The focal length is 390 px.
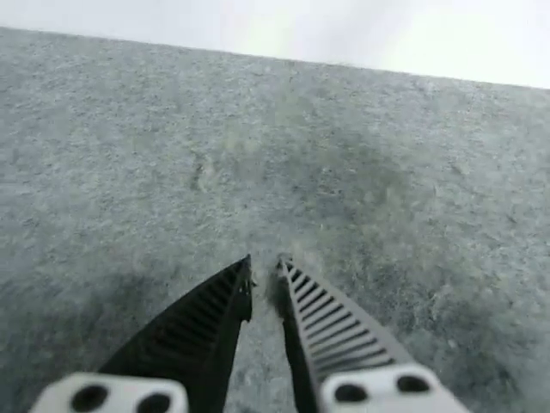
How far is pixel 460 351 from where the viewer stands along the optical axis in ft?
0.724

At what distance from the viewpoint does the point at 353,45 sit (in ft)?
1.388

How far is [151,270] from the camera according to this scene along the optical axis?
0.245 meters

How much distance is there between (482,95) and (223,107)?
274 mm

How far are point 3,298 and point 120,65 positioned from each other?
0.271m

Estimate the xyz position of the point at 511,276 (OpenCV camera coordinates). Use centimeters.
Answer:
(15.8, 4.6, 25.8)

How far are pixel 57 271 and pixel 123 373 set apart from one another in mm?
192

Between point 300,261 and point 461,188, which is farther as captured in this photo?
point 461,188

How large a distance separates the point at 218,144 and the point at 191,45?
0.176 meters

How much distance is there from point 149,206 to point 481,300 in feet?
0.758

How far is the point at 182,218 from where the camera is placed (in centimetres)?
27.5

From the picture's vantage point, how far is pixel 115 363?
3.26 inches

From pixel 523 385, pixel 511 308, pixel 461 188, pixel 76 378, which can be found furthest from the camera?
pixel 461 188

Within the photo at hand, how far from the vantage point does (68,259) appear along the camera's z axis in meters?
0.247

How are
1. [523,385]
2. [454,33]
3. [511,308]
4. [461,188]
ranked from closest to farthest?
[523,385], [511,308], [461,188], [454,33]

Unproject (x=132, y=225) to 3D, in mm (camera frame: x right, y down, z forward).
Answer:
(-98, 13, 268)

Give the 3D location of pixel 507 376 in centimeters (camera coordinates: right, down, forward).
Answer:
(12.7, 9.3, 21.2)

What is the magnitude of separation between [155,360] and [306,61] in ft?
1.350

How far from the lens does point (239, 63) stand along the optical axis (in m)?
0.427

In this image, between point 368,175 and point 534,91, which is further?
point 534,91

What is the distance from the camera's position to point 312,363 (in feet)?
0.277

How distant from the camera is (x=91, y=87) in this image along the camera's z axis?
379 millimetres
